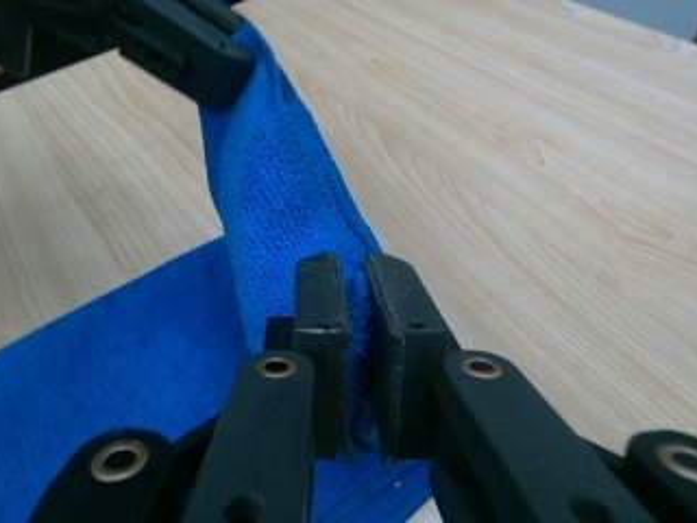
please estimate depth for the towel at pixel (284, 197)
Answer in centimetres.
11.6cm

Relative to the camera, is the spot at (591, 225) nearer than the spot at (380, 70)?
Yes

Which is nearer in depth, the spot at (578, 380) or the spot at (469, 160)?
The spot at (578, 380)

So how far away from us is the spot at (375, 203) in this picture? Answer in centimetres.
26.5cm

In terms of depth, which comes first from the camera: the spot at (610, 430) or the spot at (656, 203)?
The spot at (610, 430)

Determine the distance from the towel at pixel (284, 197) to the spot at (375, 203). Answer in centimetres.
15.3cm

